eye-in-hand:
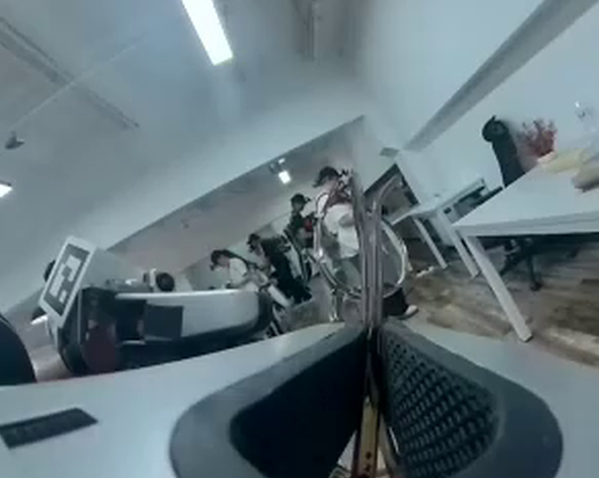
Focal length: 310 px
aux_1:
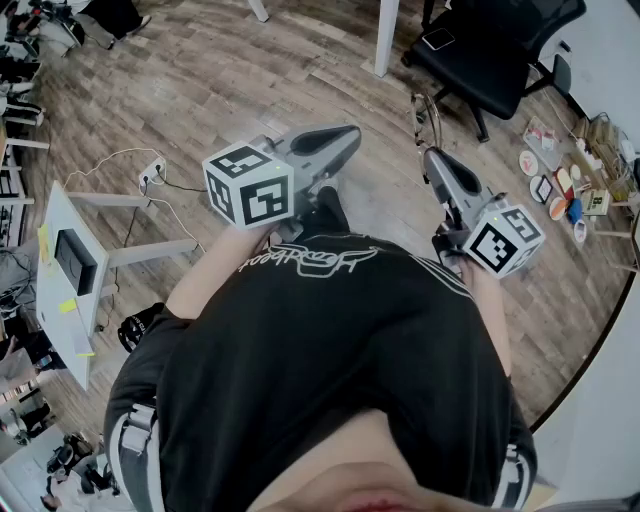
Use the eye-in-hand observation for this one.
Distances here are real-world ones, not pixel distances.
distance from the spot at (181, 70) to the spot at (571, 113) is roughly 3.52 m
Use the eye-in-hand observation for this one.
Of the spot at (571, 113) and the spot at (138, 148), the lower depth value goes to the spot at (571, 113).
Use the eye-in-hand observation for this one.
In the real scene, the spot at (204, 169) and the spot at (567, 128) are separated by 3.59 m, point to point.
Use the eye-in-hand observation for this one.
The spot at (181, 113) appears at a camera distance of 3.63 m.
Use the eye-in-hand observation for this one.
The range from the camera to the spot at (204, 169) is 3.67 m.
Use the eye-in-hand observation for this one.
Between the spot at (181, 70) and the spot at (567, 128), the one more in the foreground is the spot at (567, 128).
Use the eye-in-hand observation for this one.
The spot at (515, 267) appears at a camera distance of 2.04 m.
